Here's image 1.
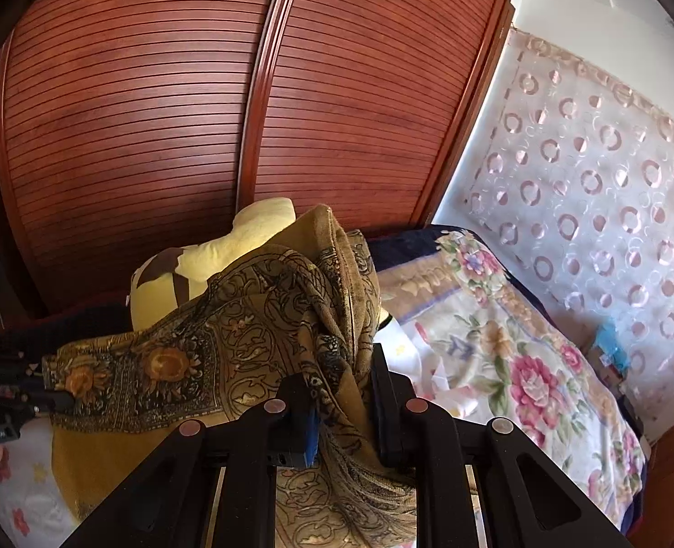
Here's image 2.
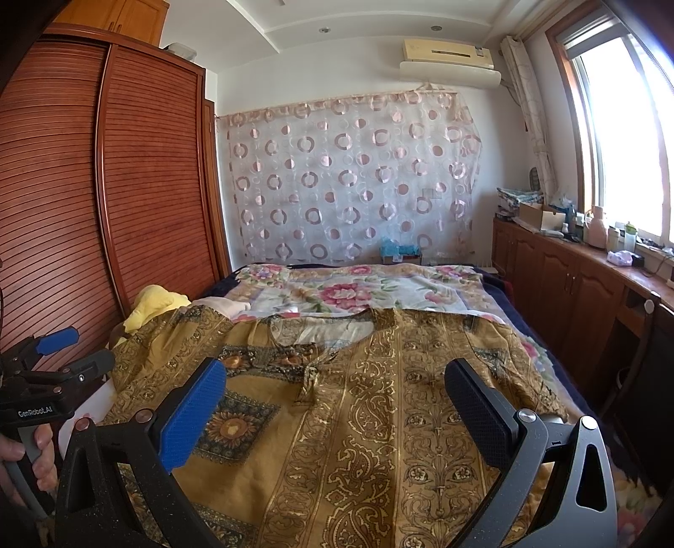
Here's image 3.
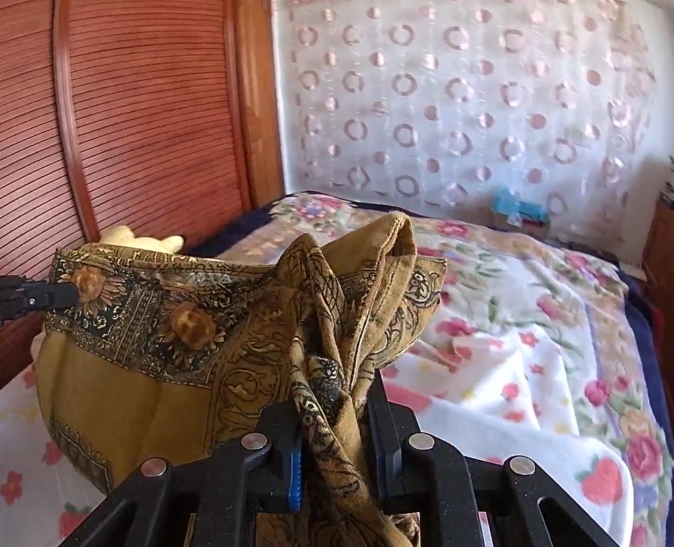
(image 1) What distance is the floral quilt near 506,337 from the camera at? 70.6cm
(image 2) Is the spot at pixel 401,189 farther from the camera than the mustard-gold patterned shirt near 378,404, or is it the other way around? the spot at pixel 401,189
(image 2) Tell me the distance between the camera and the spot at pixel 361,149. 183.3cm
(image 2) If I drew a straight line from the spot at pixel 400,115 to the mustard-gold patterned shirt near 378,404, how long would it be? 207.9cm
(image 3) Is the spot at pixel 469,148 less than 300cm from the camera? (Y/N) Y
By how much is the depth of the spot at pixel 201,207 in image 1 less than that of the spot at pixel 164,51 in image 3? 11.6cm
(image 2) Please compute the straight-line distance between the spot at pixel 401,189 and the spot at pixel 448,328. 175.6cm
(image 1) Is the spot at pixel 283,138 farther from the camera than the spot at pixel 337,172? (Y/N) N
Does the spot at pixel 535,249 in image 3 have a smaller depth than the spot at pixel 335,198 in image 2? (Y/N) Y
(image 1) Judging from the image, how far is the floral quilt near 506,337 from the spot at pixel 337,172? 68.3cm
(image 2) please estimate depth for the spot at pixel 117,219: 69.6cm
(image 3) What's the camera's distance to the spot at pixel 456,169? 170.0cm
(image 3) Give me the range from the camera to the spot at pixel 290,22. 168.1cm
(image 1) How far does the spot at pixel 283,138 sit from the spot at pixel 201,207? 26.4cm
